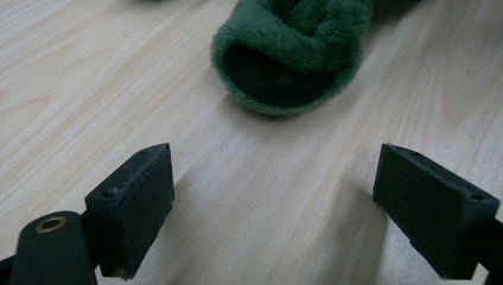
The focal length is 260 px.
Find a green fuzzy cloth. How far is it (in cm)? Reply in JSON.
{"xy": [287, 45], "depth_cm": 9.9}
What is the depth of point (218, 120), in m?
0.12
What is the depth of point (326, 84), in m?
0.11
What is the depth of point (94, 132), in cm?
11.7
